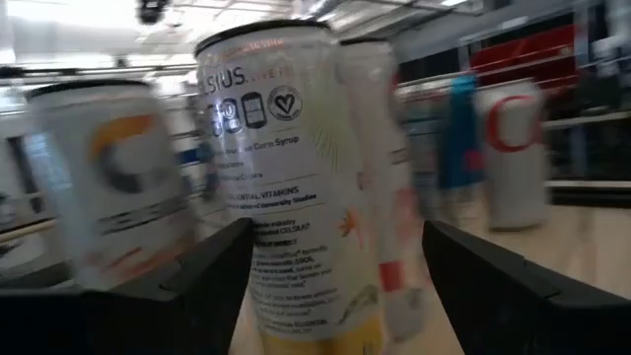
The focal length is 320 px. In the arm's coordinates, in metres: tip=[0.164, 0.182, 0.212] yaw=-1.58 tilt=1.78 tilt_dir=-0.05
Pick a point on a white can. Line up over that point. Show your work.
White can: pixel (296, 187)
Where the gripper would land: (347, 236)
Error right in the picture ~ -0.013 m
Error up in the picture ~ -0.007 m (as if seen from straight overhead; perspective puts the point's pixel above the landing spot)
Picture right, in the arm's axes = (cos(yaw), sin(yaw)) = (cos(-1.58), sin(-1.58)) = (-0.009, -1.000)
Picture up, in the arm's axes = (-sin(yaw), cos(yaw)) = (1.000, -0.009)
Move = error right * picture right + error up * picture up = -0.013 * (-0.009, -1.000) + (-0.007) * (1.000, -0.009) = (-0.007, 0.013) m
Goal = tip + move = (0.164, 0.182) + (-0.007, 0.013) = (0.157, 0.195) m
Distance to move = sqrt((-0.007)**2 + 0.013**2) = 0.015 m
Lined up already (within 0.02 m)? 0.015 < 0.02, so yes
